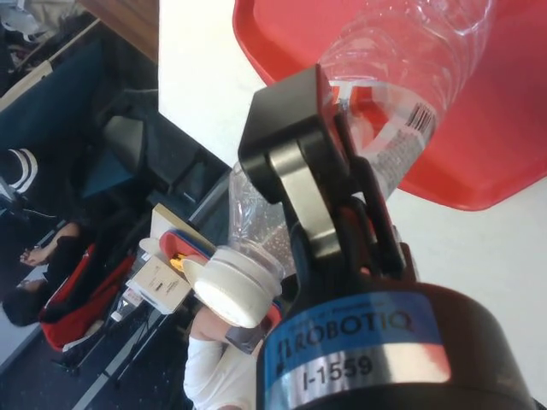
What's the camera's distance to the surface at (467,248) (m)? 0.490 metres
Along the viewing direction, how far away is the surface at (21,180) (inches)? 70.9 inches
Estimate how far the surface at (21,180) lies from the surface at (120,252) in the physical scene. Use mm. 1015 millimetres
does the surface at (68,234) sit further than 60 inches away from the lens Yep
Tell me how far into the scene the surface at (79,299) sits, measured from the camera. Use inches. 104.0 inches
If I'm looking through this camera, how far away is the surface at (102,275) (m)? 2.743 metres
